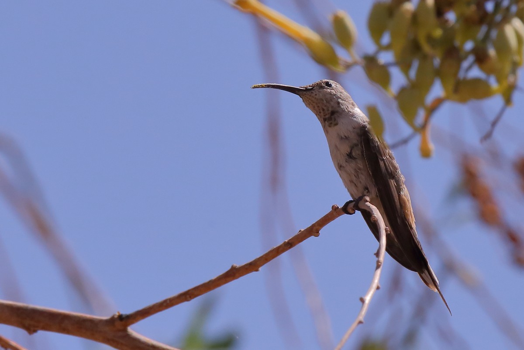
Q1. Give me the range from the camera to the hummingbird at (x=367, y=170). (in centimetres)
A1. 31.0 cm

